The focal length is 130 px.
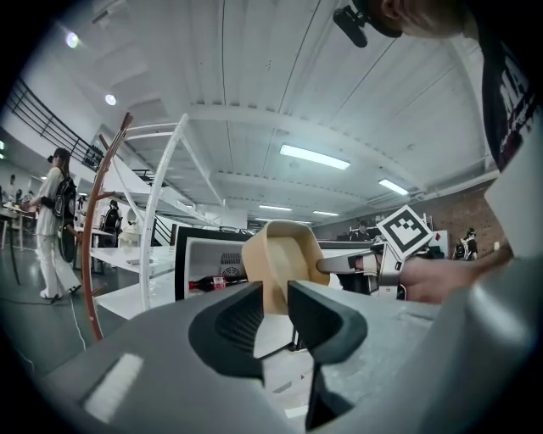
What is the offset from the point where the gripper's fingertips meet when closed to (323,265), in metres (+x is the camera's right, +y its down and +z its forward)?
(0.086, 0.034, 0.108)

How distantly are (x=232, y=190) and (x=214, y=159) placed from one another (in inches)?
58.75

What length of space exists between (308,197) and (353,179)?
156.9 cm

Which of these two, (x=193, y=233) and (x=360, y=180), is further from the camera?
(x=360, y=180)

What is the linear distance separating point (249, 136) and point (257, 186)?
1.744 m

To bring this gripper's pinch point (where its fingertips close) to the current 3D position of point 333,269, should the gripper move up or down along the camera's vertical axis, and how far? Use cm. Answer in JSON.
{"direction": "down", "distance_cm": 3.5}

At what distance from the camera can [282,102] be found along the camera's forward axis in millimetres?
1264

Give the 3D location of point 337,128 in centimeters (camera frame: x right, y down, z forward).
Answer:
(95.3, -132.4, 153.2)

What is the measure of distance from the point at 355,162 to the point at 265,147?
178.8cm

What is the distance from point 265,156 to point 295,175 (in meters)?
0.991

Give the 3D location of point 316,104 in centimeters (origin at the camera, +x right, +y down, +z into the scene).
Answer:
(55.2, -141.1, 122.6)

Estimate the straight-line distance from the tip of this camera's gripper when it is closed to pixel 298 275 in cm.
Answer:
13.7

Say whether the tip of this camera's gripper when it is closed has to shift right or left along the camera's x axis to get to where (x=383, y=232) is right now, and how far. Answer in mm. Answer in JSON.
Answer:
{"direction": "right", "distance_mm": 158}

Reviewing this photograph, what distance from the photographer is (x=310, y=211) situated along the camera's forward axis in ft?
15.617

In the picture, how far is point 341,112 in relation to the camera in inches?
49.47

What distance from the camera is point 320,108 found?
126.7cm

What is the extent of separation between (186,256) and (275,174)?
306.8 centimetres

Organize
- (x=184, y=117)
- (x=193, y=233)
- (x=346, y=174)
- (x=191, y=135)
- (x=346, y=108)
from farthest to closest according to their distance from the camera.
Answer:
(x=346, y=174)
(x=191, y=135)
(x=346, y=108)
(x=184, y=117)
(x=193, y=233)

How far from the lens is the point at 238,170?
9.766 feet

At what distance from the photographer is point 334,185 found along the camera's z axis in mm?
3299

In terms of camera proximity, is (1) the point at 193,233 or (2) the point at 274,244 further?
(1) the point at 193,233

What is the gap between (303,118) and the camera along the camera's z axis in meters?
1.464

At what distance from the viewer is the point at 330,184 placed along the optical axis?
3262 mm

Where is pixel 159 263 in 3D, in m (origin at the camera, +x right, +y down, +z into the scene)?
(-0.696, 0.277, 0.611)

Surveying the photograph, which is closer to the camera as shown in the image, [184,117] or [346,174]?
[184,117]

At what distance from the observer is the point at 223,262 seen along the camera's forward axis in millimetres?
491

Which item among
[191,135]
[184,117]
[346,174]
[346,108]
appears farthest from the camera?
[346,174]
